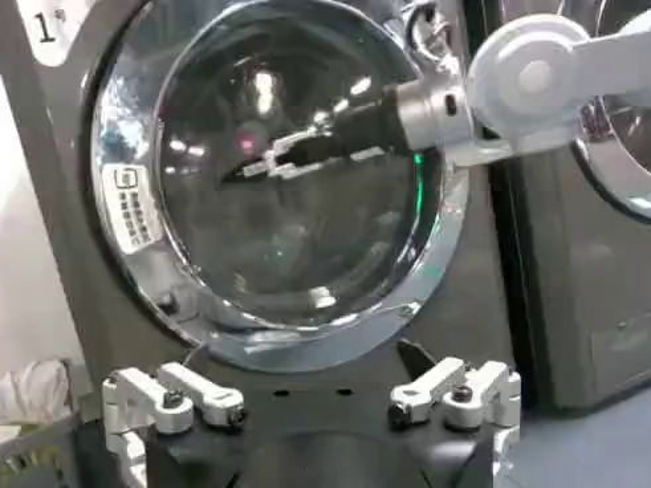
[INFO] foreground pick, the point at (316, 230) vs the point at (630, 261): point at (316, 230)
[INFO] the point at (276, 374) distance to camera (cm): 60.4
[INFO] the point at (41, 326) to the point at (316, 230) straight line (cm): 99.3
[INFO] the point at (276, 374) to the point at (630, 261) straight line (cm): 71.9
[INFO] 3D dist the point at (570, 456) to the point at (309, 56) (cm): 78.4
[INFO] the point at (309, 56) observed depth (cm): 61.9
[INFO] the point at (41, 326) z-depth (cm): 118.6
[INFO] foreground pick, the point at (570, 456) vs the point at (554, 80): point at (554, 80)
